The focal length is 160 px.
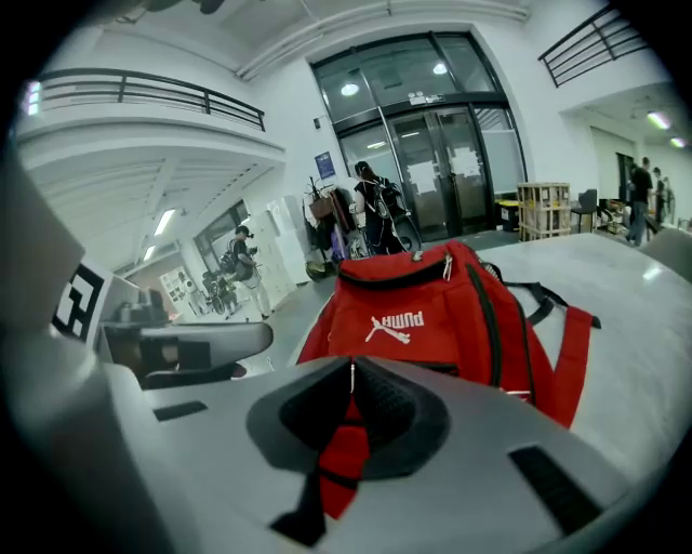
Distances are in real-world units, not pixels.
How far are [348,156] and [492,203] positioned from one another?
2891 millimetres

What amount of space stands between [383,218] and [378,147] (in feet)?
6.589

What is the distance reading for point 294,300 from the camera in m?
2.694

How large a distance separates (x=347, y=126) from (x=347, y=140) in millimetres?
264

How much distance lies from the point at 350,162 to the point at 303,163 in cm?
88.8

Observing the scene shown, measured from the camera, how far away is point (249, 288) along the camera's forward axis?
2342mm

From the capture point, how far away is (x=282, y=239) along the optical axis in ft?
9.356

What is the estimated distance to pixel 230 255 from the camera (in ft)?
6.625

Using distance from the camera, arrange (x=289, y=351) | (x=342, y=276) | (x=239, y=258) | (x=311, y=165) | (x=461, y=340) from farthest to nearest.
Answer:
1. (x=311, y=165)
2. (x=239, y=258)
3. (x=289, y=351)
4. (x=342, y=276)
5. (x=461, y=340)

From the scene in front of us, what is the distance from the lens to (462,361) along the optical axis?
0.151 meters

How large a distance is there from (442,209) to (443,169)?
0.739m

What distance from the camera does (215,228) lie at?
3.876 m

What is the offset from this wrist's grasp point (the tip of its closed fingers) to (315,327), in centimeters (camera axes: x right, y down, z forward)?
(-6.9, 4.9, 21.0)

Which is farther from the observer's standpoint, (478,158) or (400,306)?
(478,158)

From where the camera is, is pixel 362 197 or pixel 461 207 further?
pixel 461 207

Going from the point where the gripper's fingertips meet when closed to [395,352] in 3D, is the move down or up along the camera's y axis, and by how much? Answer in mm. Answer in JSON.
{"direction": "down", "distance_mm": 40}

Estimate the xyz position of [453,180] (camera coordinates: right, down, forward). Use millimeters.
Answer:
(1823, -1751, 2441)

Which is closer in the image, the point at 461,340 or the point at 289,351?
the point at 461,340

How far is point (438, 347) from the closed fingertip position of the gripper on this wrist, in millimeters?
133

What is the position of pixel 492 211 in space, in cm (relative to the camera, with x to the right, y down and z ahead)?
(267.5, -124.9, 245.1)

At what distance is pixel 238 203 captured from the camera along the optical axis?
3403 millimetres

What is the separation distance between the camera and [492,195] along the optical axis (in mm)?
2329

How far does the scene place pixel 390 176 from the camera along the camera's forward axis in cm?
269.8

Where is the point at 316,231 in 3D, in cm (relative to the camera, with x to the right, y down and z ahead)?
(-60.6, -75.2, 260.6)

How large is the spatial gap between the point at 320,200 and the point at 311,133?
56.15 inches

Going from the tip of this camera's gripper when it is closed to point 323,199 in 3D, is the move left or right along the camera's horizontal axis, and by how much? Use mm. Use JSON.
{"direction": "left", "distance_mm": 438}

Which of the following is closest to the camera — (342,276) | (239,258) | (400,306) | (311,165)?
(400,306)
